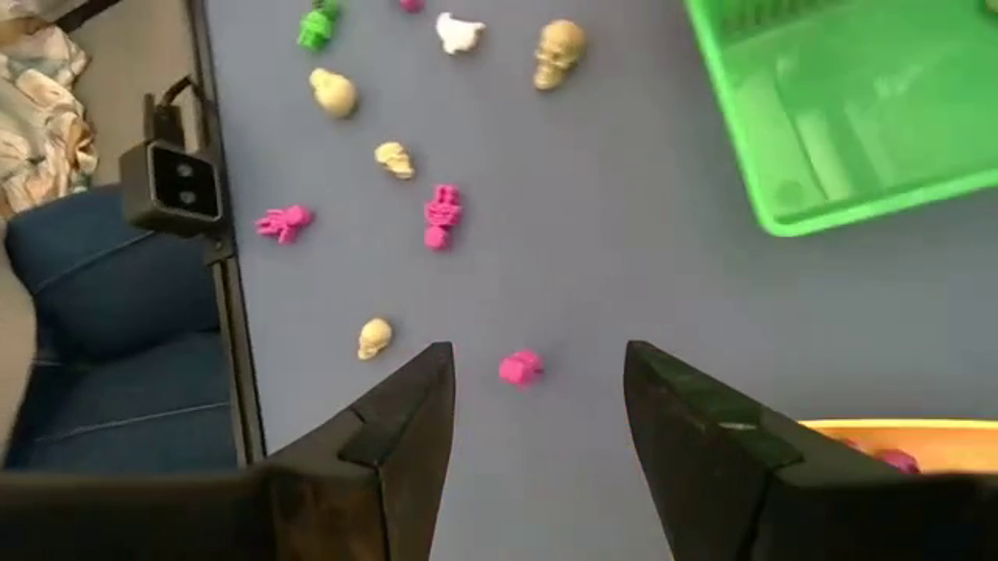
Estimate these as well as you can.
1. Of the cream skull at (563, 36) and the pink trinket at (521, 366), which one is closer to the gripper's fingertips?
pink trinket
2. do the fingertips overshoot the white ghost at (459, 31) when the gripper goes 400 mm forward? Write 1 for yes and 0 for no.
1
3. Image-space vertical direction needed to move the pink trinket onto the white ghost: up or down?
up
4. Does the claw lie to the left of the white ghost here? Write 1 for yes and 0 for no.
0
